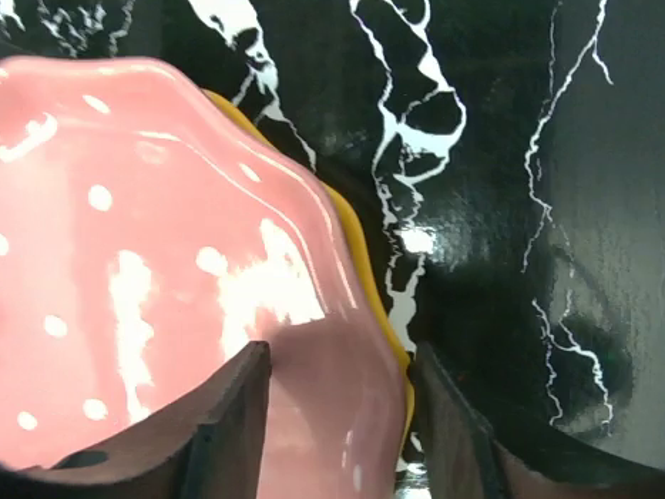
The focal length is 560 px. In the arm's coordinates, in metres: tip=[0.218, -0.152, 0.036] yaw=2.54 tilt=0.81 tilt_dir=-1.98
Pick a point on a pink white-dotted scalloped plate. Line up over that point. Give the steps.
Pink white-dotted scalloped plate: at (93, 238)
Spot straight below the gripper: (340, 356)
Error right in the image ≈ -0.075 m
Error up in the image ≈ 0.032 m
Image right, in the arm's axes = (cos(yaw), sin(yaw)) = (cos(2.54), sin(2.54)) = (-0.824, 0.566)
Image up, in the arm's axes = (-sin(yaw), cos(yaw)) = (-0.566, -0.824)
Move = error right × image right + error up × image up = -0.075 × (-0.824, 0.566) + 0.032 × (-0.566, -0.824) = (0.044, -0.069) m
Goal = tip + move = (0.218, -0.152) + (0.044, -0.069) = (0.262, -0.221) m
Distance to move = √(0.044² + (-0.069)²) = 0.082 m
Already lined up (within 0.02 m)? 0.082 ≥ 0.02, so no
